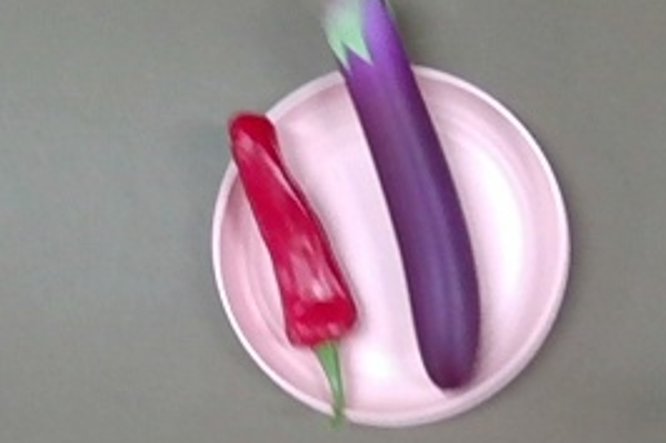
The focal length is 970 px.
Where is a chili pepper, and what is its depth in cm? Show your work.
Pixel: (316, 299)
Endpoints: (259, 115), (344, 398)
Span in the image = sqrt((344 - 259)^2 + (398 - 115)^2) = 295 px
Actual span: about 16.3 cm
Depth = focal length * actual span / span in the image = 970 * 16.3 / 295 = 53.6 cm
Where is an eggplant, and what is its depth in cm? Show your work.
Pixel: (361, 31)
Endpoints: (373, 162), (438, 142)
Span in the image = sqrt((438 - 373)^2 + (162 - 142)^2) = 68 px
Actual span: about 3.6 cm
Depth = focal length * actual span / span in the image = 970 * 3.6 / 68 = 51.4 cm
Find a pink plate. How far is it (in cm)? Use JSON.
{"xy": [507, 181], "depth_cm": 55.1}
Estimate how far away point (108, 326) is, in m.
0.590
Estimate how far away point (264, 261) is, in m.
0.565
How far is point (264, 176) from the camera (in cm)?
52.4
